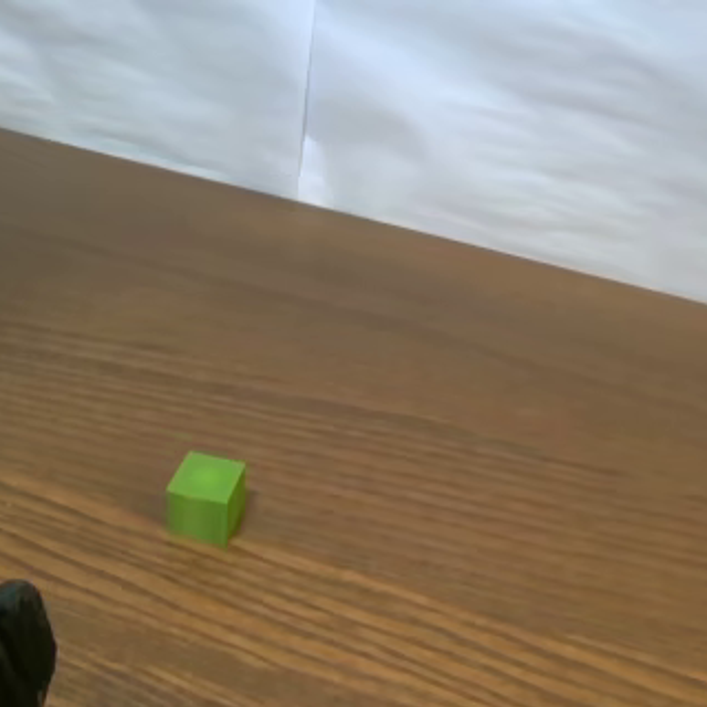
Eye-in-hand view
1. What's the camera's distance to the green cube at (210, 478) in mm? Just the number.
315
2. gripper aperture needed for the green cube at (210, 478) in mm? Just the number.
31
